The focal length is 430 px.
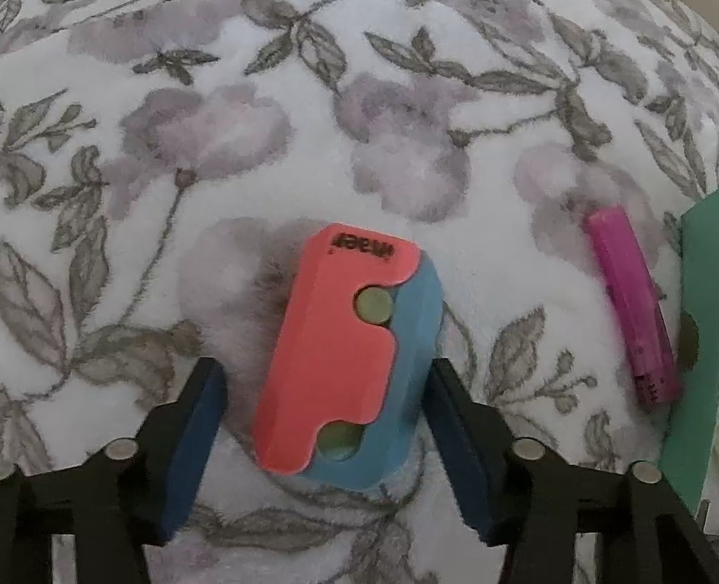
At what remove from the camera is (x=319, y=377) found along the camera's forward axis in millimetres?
107

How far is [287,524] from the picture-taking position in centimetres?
11.4

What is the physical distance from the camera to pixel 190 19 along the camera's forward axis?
144mm

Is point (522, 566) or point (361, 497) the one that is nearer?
point (522, 566)

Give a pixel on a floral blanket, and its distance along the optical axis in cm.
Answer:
(156, 142), 13.9 cm

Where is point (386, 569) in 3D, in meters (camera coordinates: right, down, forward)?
(0.010, 0.087, 0.114)

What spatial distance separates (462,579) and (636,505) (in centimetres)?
8.1

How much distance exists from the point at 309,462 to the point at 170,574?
0.212 ft

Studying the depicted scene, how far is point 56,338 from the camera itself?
0.117 metres

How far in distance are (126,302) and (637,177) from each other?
218mm

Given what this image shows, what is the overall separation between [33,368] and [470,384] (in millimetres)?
146

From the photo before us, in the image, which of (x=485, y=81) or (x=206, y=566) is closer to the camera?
(x=206, y=566)

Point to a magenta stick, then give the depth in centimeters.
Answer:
[631,309], 13.9 centimeters

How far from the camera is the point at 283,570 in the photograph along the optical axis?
11.0cm

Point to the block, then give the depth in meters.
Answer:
[345,358], 0.108 meters

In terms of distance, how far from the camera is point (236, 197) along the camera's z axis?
0.138m

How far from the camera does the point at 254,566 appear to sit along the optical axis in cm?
10.9

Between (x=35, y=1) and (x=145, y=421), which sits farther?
(x=35, y=1)

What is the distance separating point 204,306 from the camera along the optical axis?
127mm

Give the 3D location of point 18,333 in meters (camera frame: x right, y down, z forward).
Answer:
(-0.118, 0.017, 0.114)
